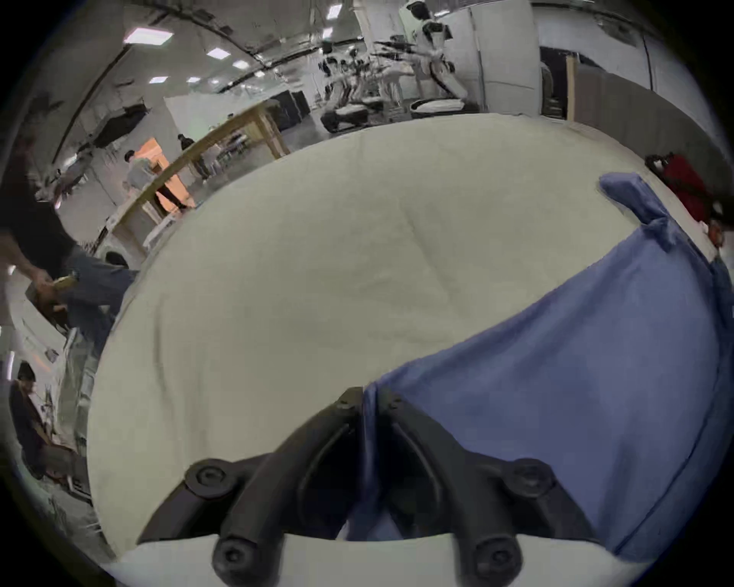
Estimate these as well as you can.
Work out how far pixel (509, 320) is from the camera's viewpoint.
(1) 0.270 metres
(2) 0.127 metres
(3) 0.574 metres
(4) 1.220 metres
(2)

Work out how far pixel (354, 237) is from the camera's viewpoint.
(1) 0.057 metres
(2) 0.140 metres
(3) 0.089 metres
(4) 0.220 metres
(4)

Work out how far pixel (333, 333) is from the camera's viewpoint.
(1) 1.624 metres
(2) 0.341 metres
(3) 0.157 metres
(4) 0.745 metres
(3)

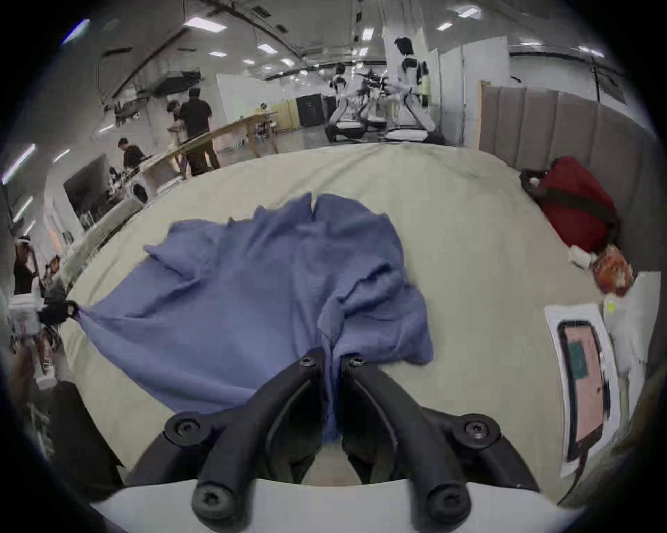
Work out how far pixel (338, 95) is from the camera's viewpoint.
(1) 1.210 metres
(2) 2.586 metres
(2)

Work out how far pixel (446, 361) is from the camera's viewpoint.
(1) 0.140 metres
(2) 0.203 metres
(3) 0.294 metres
(1)

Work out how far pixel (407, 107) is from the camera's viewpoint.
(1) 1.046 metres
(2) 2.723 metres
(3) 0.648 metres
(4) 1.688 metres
(4)

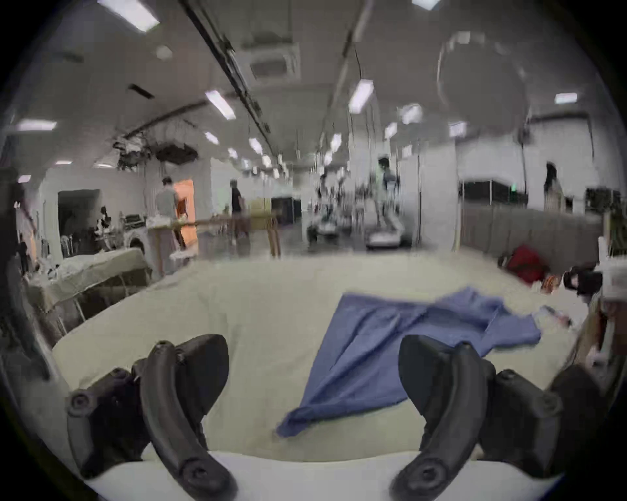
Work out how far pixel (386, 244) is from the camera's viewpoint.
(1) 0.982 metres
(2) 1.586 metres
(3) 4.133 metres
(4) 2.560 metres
(4)

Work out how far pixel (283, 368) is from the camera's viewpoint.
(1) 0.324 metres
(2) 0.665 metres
(1)

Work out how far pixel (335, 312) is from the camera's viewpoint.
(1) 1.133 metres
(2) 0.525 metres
(2)

